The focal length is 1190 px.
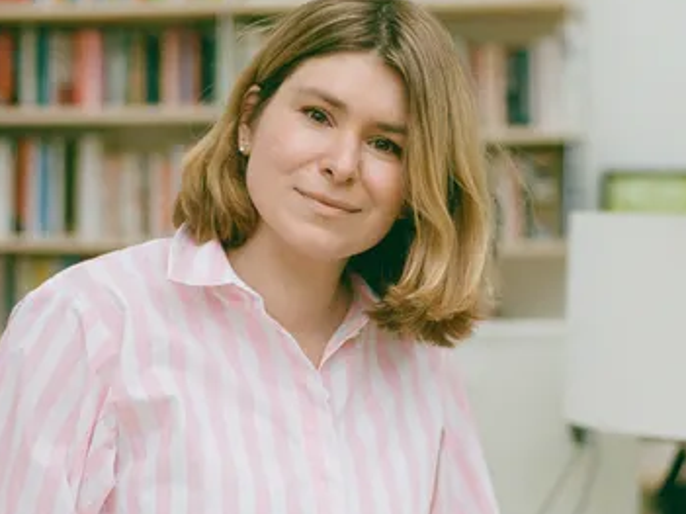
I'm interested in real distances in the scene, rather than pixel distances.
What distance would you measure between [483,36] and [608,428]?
5.68ft

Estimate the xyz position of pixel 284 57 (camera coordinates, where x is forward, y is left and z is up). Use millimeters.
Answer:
(1124, 55, 188)

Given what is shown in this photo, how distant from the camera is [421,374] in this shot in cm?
125

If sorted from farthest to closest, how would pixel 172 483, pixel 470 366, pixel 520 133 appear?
pixel 520 133 > pixel 470 366 > pixel 172 483

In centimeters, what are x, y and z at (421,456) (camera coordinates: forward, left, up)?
(119, -8, -20)

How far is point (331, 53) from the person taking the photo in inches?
43.1

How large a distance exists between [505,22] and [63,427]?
243cm

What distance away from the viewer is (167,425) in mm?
1055

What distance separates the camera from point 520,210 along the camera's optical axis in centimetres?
305

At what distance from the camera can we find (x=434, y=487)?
1231mm

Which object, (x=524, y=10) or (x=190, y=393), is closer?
(x=190, y=393)

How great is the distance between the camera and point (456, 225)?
3.93 feet

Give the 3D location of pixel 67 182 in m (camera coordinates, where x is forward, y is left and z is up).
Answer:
(3.21, 0.74, 0.20)

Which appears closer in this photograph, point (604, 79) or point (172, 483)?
point (172, 483)

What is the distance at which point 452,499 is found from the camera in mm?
1243

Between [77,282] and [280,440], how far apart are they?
0.77ft

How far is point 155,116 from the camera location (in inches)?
121

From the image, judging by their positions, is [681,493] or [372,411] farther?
[681,493]

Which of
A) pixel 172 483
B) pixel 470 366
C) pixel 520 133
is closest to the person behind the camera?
pixel 172 483

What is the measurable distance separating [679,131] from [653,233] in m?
1.49

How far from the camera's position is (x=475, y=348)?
1.96 m

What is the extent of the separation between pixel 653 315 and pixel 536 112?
1.40m

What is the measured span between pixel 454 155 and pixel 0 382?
46 centimetres
